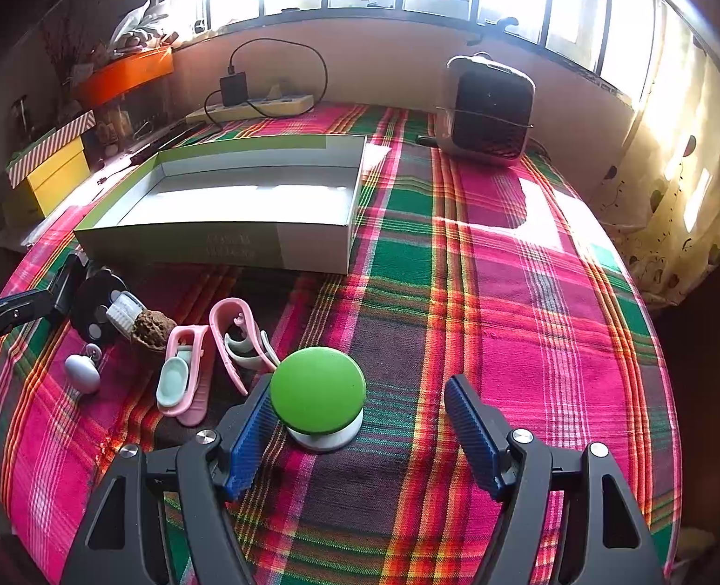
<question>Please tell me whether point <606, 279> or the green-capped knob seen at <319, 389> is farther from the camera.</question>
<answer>point <606, 279></answer>
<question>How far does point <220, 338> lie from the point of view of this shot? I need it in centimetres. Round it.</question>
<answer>approx. 12 centimetres</answer>
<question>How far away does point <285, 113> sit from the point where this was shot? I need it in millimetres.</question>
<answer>approx. 413 millimetres</answer>
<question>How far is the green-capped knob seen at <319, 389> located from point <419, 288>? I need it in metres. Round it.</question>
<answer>approx. 0.09 metres</answer>
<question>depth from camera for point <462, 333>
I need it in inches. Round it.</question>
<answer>approx. 6 inches</answer>
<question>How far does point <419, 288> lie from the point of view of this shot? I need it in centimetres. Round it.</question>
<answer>approx. 17 centimetres</answer>
